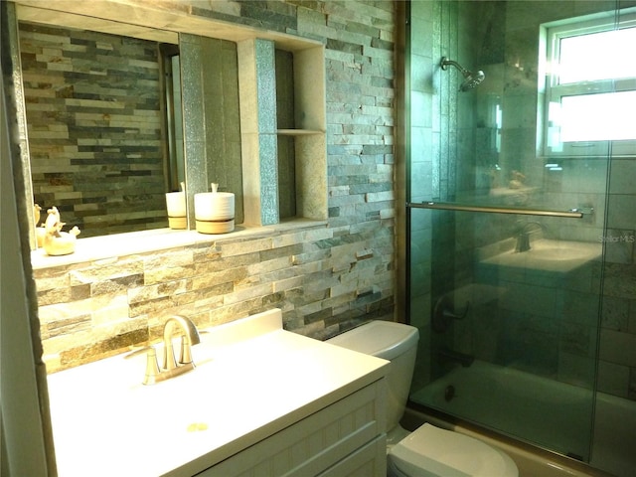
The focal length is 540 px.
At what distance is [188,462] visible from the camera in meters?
1.09

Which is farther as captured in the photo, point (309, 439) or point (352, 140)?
point (352, 140)

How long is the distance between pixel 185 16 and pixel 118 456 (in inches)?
47.6

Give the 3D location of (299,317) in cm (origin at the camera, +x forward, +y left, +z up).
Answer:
(211, 7, -31)

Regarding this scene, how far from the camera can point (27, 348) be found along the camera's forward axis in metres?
0.56

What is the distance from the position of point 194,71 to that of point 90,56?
1.14 ft

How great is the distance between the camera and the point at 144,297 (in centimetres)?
162

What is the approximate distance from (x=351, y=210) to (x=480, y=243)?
2.53ft

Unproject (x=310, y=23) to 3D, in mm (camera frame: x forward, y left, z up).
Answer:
(2029, 28, 810)

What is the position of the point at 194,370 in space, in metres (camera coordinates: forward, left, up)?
(1.57, 0.36, -0.38)

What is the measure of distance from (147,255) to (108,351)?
0.30 metres

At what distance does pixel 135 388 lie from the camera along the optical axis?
1.44m

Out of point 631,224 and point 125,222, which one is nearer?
point 125,222

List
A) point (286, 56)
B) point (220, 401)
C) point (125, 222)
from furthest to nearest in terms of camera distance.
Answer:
point (286, 56), point (125, 222), point (220, 401)

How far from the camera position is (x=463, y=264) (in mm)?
2727

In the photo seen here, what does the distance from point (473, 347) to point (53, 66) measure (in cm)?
217

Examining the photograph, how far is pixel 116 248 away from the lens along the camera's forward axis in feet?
5.04

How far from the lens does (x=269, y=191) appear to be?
6.41ft

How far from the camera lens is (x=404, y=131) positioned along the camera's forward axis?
249 cm

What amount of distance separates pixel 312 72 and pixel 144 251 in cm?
99

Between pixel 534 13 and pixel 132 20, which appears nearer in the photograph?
pixel 132 20

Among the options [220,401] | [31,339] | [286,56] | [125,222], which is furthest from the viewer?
[286,56]

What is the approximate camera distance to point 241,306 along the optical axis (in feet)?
6.20
